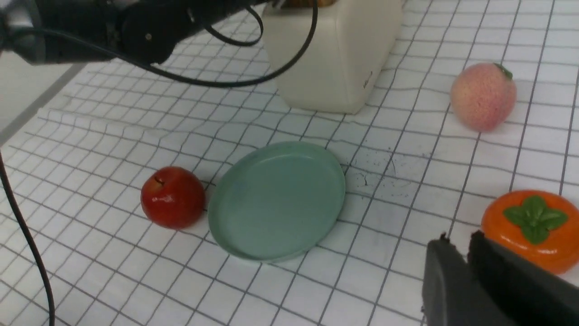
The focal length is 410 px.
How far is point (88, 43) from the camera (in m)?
0.36
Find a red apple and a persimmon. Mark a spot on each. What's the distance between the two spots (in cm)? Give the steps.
Red apple: pixel (172, 190), depth ≈ 52.9 cm
Persimmon: pixel (529, 223), depth ≈ 37.7 cm
Offset in the image plane ≈ 37.5 cm
Depth offset = 52.9 - 37.7 = 15.2 cm
Total distance = √(offset in the image plane² + depth offset²) = √(37.5² + 15.2²) = 40.5 cm
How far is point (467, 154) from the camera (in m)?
0.51
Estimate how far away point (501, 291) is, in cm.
8.8
